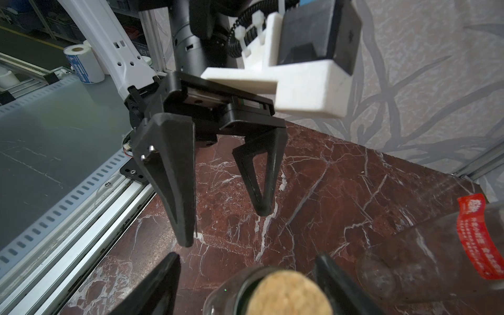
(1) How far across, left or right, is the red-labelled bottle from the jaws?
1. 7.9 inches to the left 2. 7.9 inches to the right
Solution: 2
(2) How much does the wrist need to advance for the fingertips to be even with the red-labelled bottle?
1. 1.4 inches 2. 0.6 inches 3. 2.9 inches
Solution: 3
